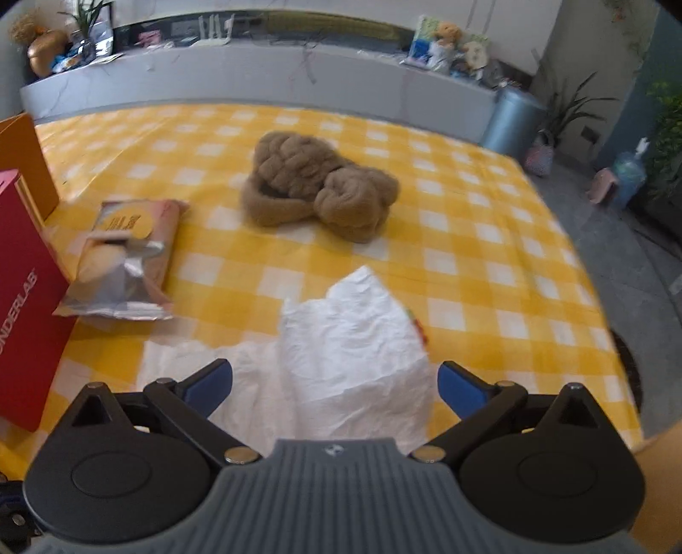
Looking through the camera, the spot at <590, 197> is about 141.7 centimetres away.
Looking through the camera, the spot at <458, 94> is about 125.1 centimetres away.
Looking through the camera, the spot at <460, 259> is about 26.7 centimetres away.
Looking through the camera, the spot at <507, 264> is about 26.9 centimetres away.
Looking through the camera, the spot at <154, 79> is about 120.6 centimetres away.
